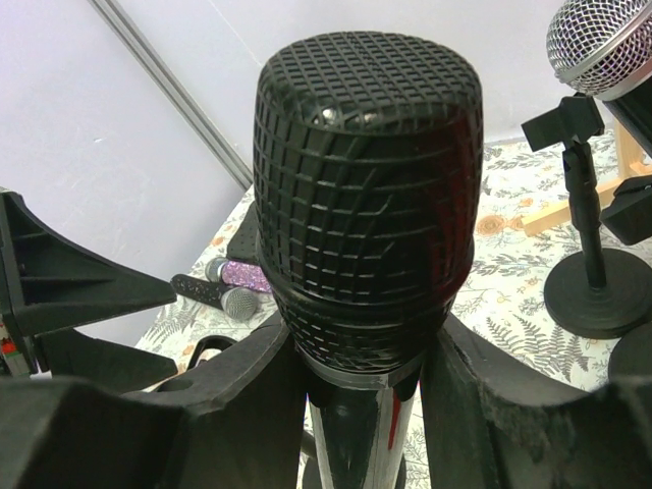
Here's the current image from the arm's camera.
How far into the scene is point (497, 400), counting from the camera? Measure in mm.
Answer: I'd estimate 59 millimetres.
Work out how far point (339, 317) is from the camera's viewpoint. Measure in mm.
Answer: It's roughly 84 millimetres from the lens.
Give me the range from the camera to point (396, 122). Measure in mm.
Answer: It's roughly 64 millimetres from the lens.
What is the distance between point (410, 348) and point (633, 257), measured point to point? Measure in mm.
Answer: Estimated: 450 millimetres.
